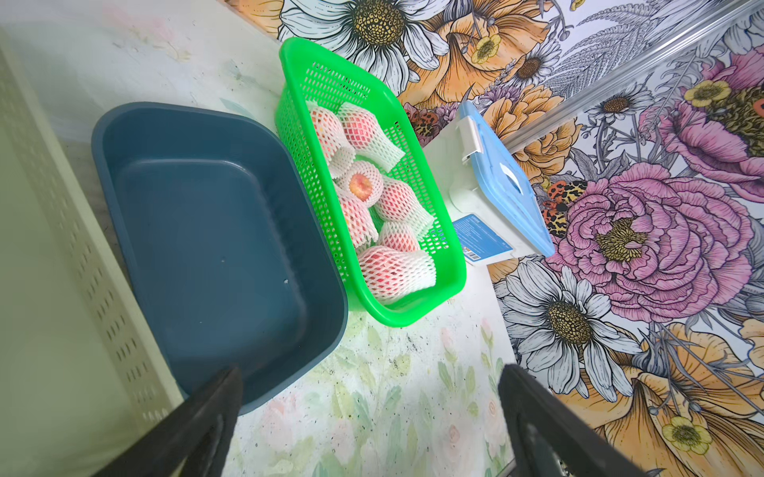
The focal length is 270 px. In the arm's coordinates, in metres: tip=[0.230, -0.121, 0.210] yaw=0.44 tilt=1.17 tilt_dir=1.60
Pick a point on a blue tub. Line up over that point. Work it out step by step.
Blue tub: at (234, 277)
Spot straight below the gripper: (205, 392)
Error right in the image ≈ -0.001 m
Error up in the image ≈ 0.097 m
Image right, in the arm's axes = (cos(yaw), sin(yaw)) = (cos(0.44), sin(0.44)) = (0.905, 0.426)
Image up, in the arm's axes = (-sin(yaw), cos(yaw)) = (-0.426, 0.905)
Move = error right × image right + error up × image up = -0.001 × (0.905, 0.426) + 0.097 × (-0.426, 0.905) = (-0.042, 0.087) m
Target = tip + move = (0.230, -0.121) + (-0.042, 0.087) = (0.188, -0.034) m
Distance to move = √((-0.042)² + 0.087²) = 0.097 m
Already lined up (within 0.02 m)? 0.097 ≥ 0.02, so no
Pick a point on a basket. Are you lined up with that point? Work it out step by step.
Basket: at (324, 80)
Spot straight below the gripper: (205, 392)
Error right in the image ≈ 0.042 m
Error up in the image ≈ 0.401 m
Image right, in the arm's axes = (cos(yaw), sin(yaw)) = (cos(0.44), sin(0.44)) = (0.905, 0.426)
Image up, in the arm's axes = (-sin(yaw), cos(yaw)) = (-0.426, 0.905)
Move = error right × image right + error up × image up = 0.042 × (0.905, 0.426) + 0.401 × (-0.426, 0.905) = (-0.133, 0.381) m
Target = tip + move = (0.230, -0.121) + (-0.133, 0.381) = (0.097, 0.260) m
Distance to move = √((-0.133)² + 0.381²) = 0.404 m
Lined up (within 0.02 m)? 0.404 ≥ 0.02, so no
